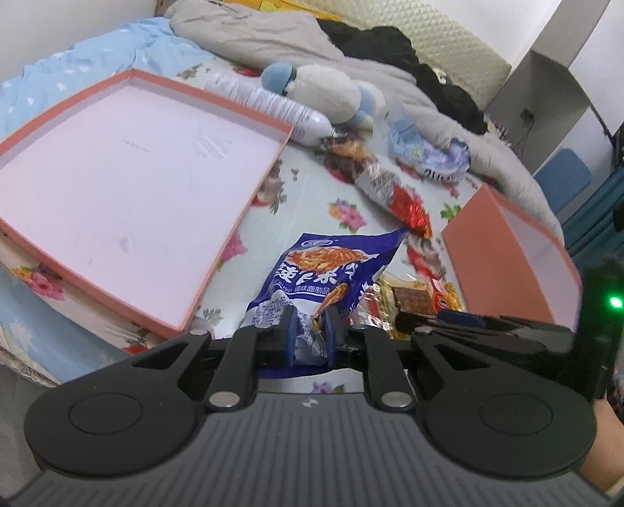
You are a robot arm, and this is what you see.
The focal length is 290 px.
How far do you reckon the white spray bottle at x=272, y=105 is from the grey blanket at x=254, y=35? Use millimeters.
429 millimetres
Need the closer of the blue snack bag at x=323, y=273 and the white spray bottle at x=272, y=105 to the camera.
the blue snack bag
What is the distance between the camera and the grey blanket at x=254, y=35? Use millimeters.
633 millimetres
I want to know how far the shallow pink box at x=129, y=175 is from the camera. Use millimeters.
274 millimetres
What's the distance to point x=359, y=209 from the camera position? Use millimeters.
411 millimetres
